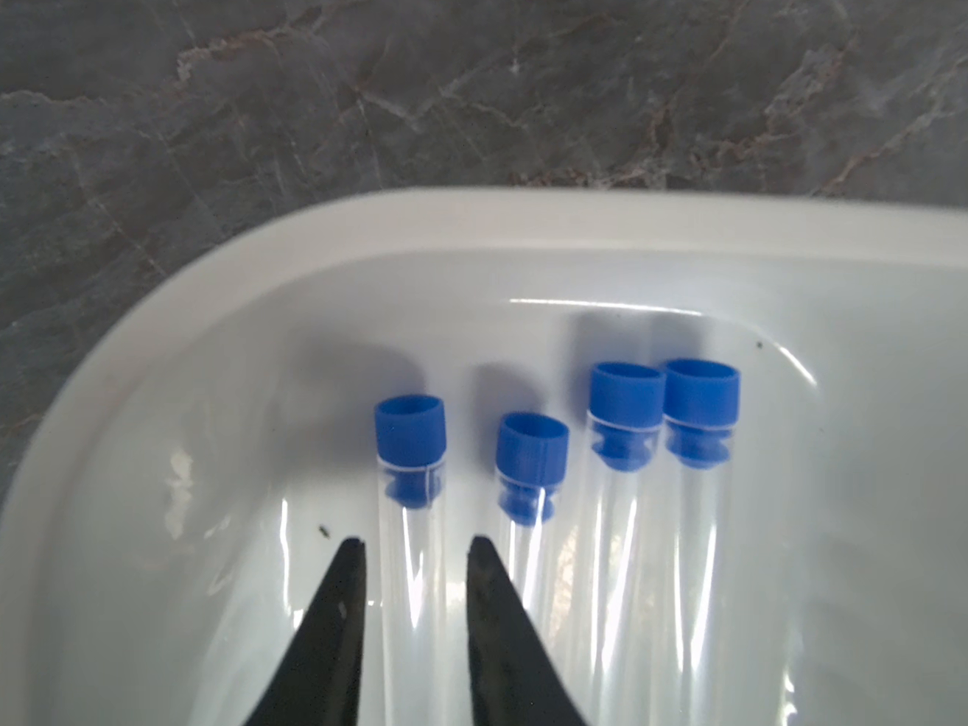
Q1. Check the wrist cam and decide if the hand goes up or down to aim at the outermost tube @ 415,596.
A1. down

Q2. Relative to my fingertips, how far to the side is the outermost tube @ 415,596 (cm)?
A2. 0.1 centimeters right

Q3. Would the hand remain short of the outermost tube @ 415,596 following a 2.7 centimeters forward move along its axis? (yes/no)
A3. no

